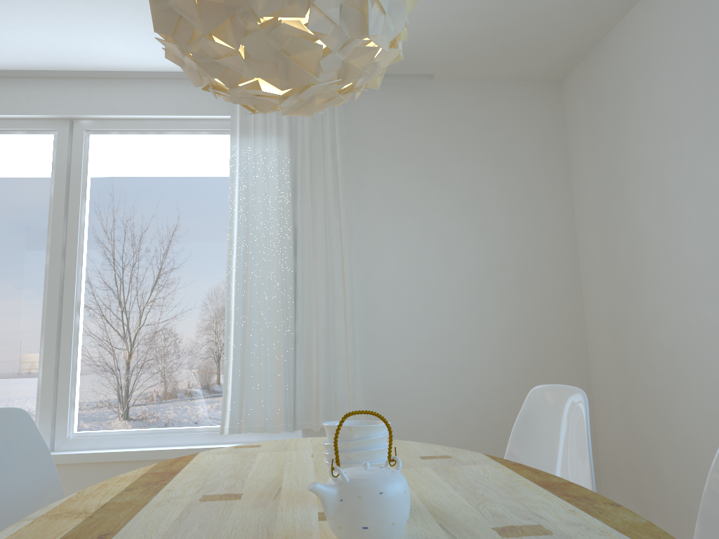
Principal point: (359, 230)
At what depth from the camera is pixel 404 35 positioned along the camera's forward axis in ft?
4.73

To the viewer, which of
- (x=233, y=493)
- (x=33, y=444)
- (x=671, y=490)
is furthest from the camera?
(x=671, y=490)

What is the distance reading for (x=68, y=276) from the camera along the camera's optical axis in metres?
3.58

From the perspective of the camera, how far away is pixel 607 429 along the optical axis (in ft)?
11.4

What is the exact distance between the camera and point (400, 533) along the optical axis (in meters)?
1.03

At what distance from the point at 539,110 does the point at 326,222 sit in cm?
156

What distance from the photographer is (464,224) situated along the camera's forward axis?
378 centimetres

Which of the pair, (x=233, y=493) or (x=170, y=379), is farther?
(x=170, y=379)

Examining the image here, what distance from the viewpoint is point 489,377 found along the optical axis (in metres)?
3.62

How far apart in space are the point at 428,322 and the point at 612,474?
130 centimetres

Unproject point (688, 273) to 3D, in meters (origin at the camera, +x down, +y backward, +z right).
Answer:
(0.19, -2.73, 1.45)

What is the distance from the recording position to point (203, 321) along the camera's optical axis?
363 centimetres

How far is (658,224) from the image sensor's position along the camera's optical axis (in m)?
2.96

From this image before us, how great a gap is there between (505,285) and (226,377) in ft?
5.62

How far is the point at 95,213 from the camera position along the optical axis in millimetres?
3692

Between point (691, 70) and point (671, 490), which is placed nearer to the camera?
point (691, 70)

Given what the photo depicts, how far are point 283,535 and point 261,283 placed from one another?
247cm

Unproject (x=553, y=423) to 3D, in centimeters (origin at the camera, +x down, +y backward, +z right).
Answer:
(67, -215, 67)

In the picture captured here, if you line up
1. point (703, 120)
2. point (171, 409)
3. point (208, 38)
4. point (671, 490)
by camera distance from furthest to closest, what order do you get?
point (171, 409)
point (671, 490)
point (703, 120)
point (208, 38)

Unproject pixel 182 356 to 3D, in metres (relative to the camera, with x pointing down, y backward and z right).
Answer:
(0.73, -3.58, -1.02)

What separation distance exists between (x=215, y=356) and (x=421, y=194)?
1.56 meters

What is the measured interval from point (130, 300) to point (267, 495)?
2495 millimetres

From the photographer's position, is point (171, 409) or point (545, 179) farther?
point (545, 179)
